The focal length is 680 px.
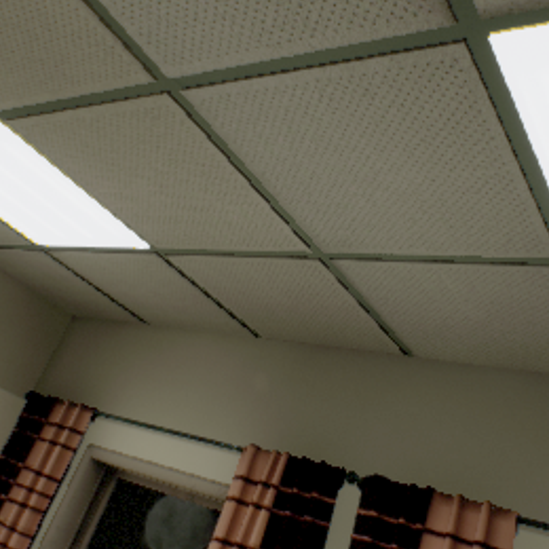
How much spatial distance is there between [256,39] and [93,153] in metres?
1.15

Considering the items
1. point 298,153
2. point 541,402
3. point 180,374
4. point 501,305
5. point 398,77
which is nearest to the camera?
point 398,77

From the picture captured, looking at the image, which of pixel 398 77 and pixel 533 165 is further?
pixel 533 165

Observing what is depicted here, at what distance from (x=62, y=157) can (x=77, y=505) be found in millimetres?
2396

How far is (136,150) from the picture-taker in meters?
2.56

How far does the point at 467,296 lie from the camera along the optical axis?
2636 millimetres

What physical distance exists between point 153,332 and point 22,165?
187 centimetres

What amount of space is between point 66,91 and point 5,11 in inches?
13.7

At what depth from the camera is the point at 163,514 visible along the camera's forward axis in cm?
406

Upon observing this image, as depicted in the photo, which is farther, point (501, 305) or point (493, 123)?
point (501, 305)

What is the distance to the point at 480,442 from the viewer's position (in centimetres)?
306

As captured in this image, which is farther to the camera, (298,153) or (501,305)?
(501,305)

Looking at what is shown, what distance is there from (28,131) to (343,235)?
1327mm

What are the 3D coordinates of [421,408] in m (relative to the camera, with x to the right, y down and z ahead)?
(0.73, 0.65, 3.30)

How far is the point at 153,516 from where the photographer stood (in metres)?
4.09

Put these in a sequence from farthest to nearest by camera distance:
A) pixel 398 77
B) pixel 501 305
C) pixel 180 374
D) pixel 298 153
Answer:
pixel 180 374 → pixel 501 305 → pixel 298 153 → pixel 398 77

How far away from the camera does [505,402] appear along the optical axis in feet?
10.1

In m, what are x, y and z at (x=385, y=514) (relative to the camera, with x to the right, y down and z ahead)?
(0.50, 1.05, 3.00)

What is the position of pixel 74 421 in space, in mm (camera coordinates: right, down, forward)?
(-1239, 912, 4370)

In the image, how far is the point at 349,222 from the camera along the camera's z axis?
2455 millimetres

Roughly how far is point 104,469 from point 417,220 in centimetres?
297

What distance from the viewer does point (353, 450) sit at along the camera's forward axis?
11.1 feet

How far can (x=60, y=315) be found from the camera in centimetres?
521
